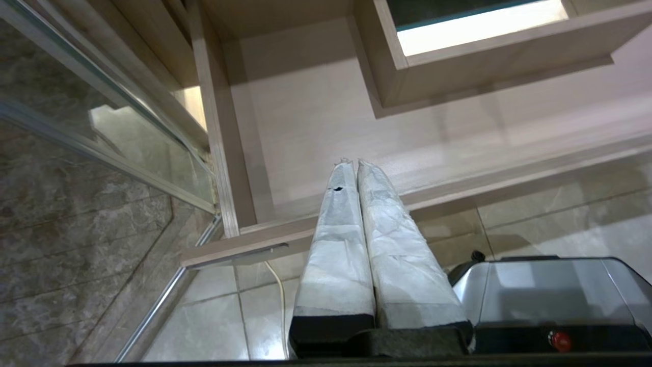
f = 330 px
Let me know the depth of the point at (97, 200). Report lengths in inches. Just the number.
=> 30.1
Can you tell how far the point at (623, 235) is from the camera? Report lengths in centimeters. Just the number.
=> 75.1
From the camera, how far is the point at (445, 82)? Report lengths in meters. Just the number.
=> 0.518
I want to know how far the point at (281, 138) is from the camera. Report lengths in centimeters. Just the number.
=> 54.8
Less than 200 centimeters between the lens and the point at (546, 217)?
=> yes
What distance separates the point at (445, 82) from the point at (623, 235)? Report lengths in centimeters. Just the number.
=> 61.0
